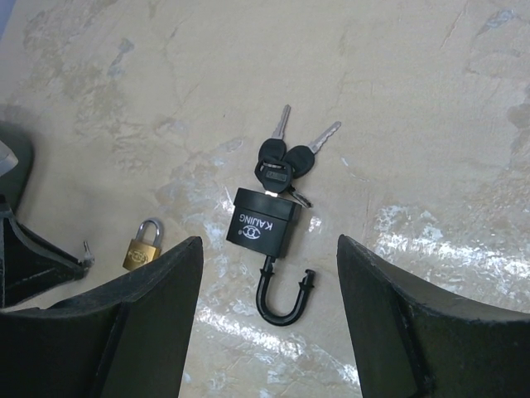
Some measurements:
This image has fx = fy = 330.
Prompt: If a scanner moves across this frame left to right, which of the brass padlock near 142,253 or the black padlock near 263,219 gets scanned earlier?
Response: The brass padlock.

Prompt: If the picture were flipped upside down, would the thin metal key near 273,148 be below the brass padlock near 142,253?
Response: Yes.

Prompt: To drag the brass padlock near 142,253 toward the middle of the image, which side of it do you hold, left or right?
Response: Right.

